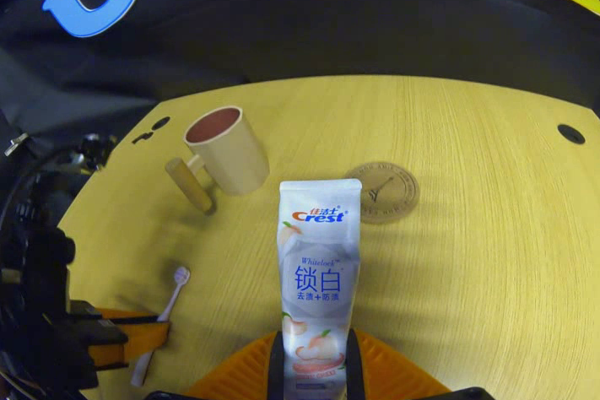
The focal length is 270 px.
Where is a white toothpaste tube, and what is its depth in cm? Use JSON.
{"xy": [320, 202], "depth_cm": 12.0}
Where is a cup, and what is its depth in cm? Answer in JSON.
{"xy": [222, 141], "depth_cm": 27.9}
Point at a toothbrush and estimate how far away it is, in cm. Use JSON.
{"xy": [181, 276], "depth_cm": 27.2}
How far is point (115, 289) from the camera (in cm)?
29.0
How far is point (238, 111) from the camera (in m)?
0.305
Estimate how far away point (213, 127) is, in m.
0.326
